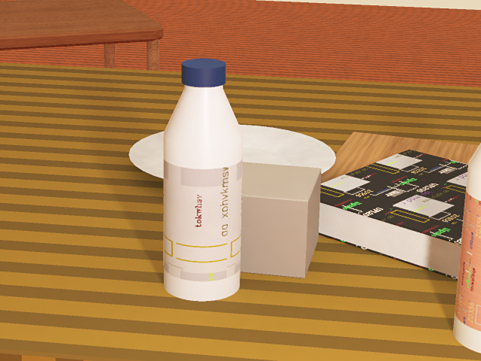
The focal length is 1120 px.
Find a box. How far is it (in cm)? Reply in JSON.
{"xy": [279, 219], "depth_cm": 81.3}
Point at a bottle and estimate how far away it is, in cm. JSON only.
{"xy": [202, 188], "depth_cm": 75.7}
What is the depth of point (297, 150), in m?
1.081
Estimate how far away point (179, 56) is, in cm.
422.9
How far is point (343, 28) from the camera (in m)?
4.805
